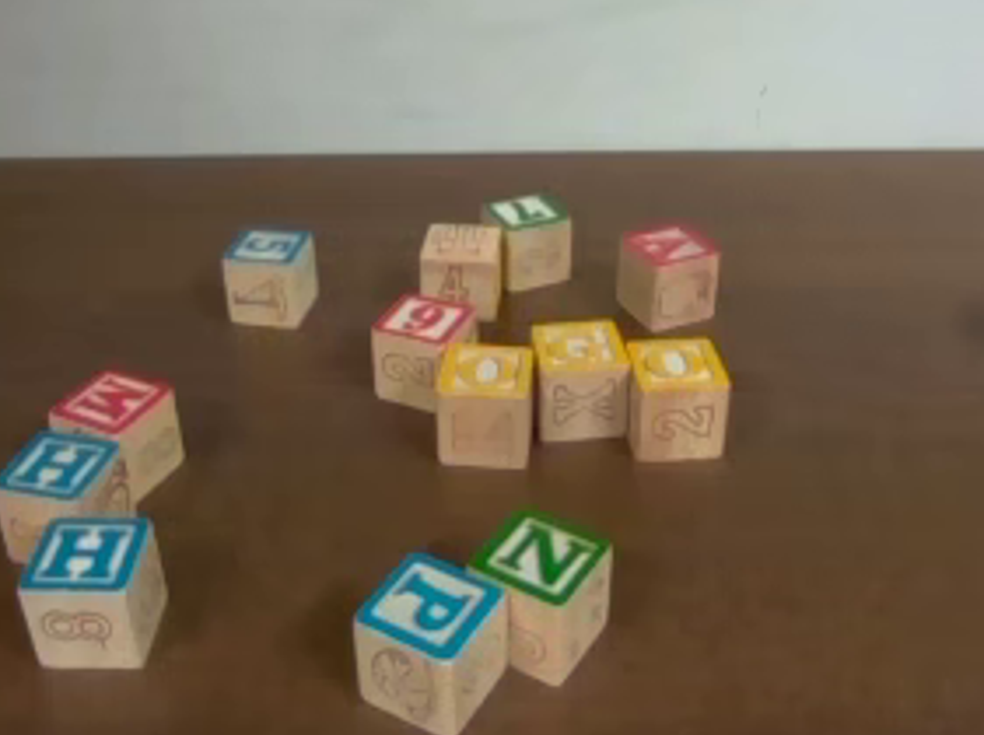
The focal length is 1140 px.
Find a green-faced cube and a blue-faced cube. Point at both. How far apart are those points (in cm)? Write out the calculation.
Green-faced cube: at (544, 558), depth ≈ 30.9 cm
Blue-faced cube: at (435, 614), depth ≈ 29.2 cm
Gap in the image plane ≈ 3.1 cm
Depth gap = 30.9 − 29.2 = 1.7 cm
Straight-line distance = √(gap in the image plane² + depth gap²) = √(3.1² + 1.7²) = 3.5 cm
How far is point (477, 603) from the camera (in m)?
0.29
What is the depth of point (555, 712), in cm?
30.2
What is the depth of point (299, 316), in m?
0.47
